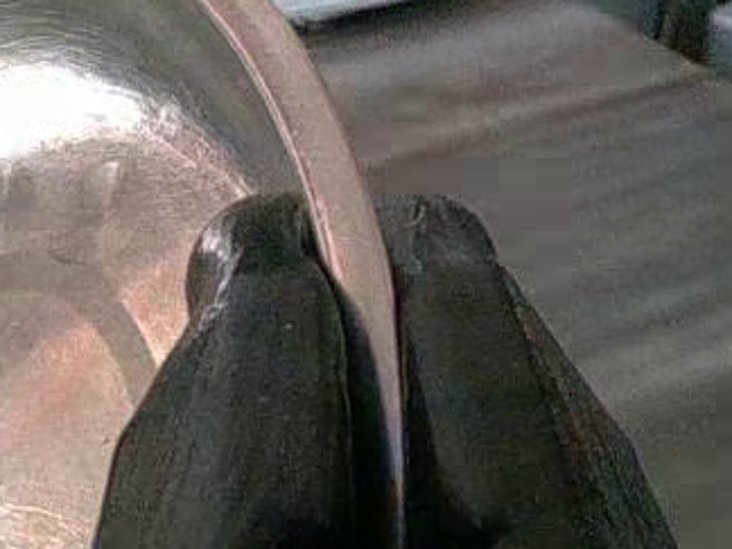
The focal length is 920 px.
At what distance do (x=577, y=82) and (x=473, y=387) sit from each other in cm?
35.8

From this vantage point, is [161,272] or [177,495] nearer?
[177,495]

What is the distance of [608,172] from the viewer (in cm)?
33.0

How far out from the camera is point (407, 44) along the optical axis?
0.480 meters

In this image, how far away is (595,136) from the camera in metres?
0.357

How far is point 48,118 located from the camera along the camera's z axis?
0.147 meters

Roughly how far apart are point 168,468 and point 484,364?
0.024 m

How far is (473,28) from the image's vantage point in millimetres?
488

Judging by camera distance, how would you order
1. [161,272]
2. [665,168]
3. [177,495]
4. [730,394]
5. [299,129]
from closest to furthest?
[177,495] → [299,129] → [161,272] → [730,394] → [665,168]

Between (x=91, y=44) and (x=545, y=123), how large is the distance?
0.266 meters

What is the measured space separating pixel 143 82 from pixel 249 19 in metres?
0.045

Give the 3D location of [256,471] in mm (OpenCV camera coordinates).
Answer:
(-7, 13, 61)

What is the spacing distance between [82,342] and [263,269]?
74 millimetres

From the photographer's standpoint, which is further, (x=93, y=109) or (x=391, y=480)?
(x=93, y=109)

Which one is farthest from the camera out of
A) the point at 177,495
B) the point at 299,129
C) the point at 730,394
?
the point at 730,394

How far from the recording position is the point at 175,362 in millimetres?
72

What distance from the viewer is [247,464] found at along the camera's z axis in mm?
62

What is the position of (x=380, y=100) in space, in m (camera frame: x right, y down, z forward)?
(0.007, -0.080, 0.418)

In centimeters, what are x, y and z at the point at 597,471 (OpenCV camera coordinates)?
(1.6, 1.3, 6.6)

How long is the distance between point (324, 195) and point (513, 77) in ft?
1.163

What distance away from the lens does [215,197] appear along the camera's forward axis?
0.129 m

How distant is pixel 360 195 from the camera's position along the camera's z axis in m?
0.084

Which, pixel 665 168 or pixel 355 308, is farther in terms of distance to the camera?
pixel 665 168
